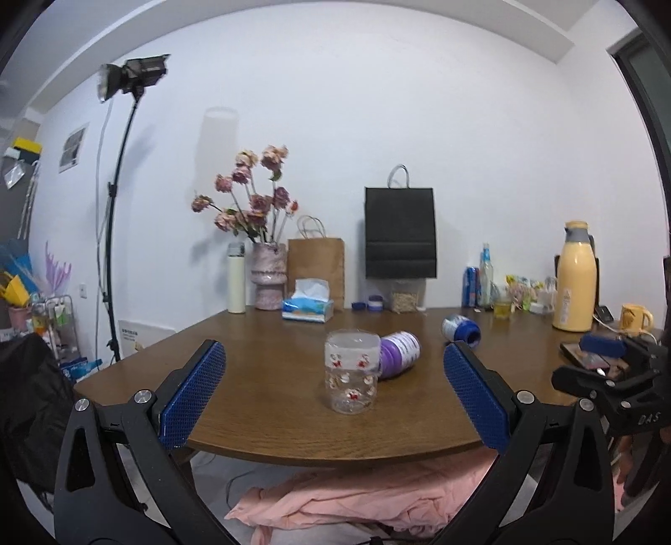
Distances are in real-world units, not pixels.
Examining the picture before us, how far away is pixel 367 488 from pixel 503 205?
118.6cm

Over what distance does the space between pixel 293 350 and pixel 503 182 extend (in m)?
1.139

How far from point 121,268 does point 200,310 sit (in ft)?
1.800

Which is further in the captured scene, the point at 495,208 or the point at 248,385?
the point at 495,208

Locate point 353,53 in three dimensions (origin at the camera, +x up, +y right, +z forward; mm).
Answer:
(1079, 101, 970)

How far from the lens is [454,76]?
0.963m

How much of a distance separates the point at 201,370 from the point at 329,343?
20.7 cm

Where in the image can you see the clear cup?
(350, 372)

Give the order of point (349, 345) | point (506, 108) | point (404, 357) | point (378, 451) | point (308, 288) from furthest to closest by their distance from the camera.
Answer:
point (506, 108) → point (308, 288) → point (404, 357) → point (349, 345) → point (378, 451)

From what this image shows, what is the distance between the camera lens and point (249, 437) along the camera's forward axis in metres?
0.218

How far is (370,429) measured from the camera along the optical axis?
0.244 metres

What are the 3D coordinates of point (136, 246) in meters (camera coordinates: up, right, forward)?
(0.101, -0.983, 1.008)

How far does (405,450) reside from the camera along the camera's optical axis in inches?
7.93

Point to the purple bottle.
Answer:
[401, 354]

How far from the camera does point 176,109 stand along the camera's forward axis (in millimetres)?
987

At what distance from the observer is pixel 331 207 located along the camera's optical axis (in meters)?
0.991

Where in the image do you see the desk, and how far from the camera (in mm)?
(269,403), 294 mm

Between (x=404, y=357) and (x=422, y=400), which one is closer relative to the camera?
(x=422, y=400)

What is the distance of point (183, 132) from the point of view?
991mm

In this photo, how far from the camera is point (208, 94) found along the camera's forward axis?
0.984m
